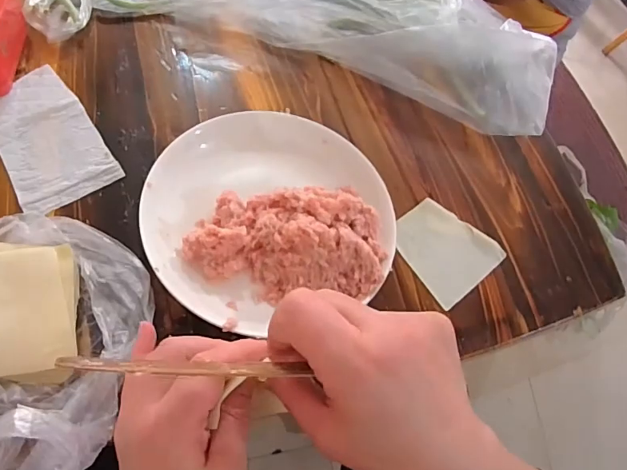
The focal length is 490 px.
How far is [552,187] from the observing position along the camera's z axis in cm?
51.0

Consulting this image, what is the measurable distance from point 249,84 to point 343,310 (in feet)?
1.06

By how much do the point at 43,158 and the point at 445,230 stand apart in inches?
14.53

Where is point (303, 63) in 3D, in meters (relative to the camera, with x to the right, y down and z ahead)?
(-0.006, -0.186, 0.513)

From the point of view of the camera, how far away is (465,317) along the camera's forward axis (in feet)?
1.33

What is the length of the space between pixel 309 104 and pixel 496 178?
210 mm

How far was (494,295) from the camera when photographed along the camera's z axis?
0.42 metres

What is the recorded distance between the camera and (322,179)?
42.7 centimetres

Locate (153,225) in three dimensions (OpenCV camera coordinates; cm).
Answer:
(-12.1, -0.8, 36.0)

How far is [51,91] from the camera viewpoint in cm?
42.2

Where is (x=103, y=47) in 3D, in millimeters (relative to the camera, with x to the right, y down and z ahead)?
(-220, -209, 471)

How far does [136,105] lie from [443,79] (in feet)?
1.11

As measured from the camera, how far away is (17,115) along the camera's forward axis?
0.40m

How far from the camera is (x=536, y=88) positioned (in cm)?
49.9

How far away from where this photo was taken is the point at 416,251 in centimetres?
42.0

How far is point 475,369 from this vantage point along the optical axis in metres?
1.29
